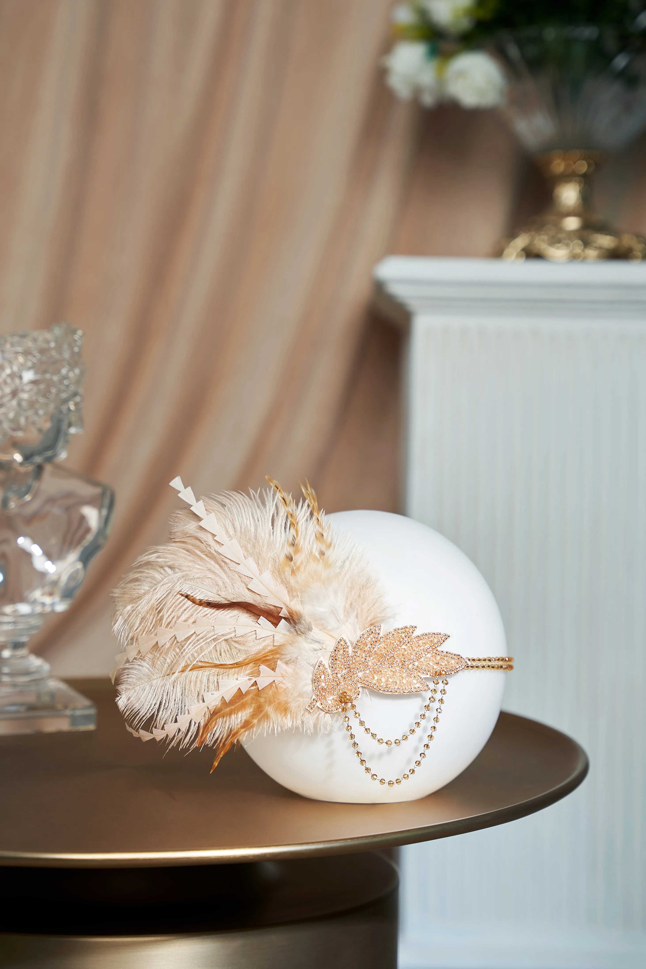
Q1. Please tell me the depth of the beaded headband as seen from the camera. (in centimetres)
A1. 93.6 cm

Q2. How far is it from the beaded headband at pixel (263, 629) over to the gold headband band at pixel (388, 665) (centimetres)?
A2. 7.9 cm

Q3. The surface at (375, 565) to the surface at (360, 629), how far (centimetres)?
A3. 4.4 cm

Q4. Determine the distance from the surface at (181, 701) to the surface at (353, 728). (in centimetres)
A4. 10.7 cm

